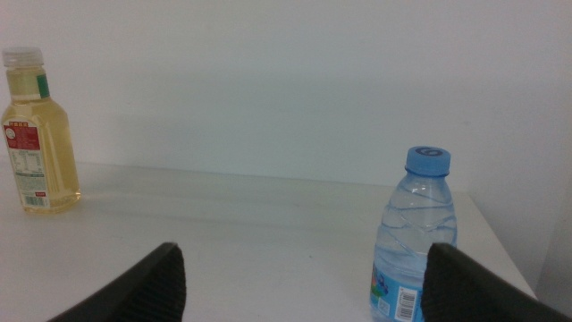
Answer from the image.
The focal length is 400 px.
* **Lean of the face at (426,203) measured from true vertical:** 19°
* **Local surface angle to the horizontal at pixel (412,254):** 80°
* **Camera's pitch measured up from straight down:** 69°
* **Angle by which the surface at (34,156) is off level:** 89°
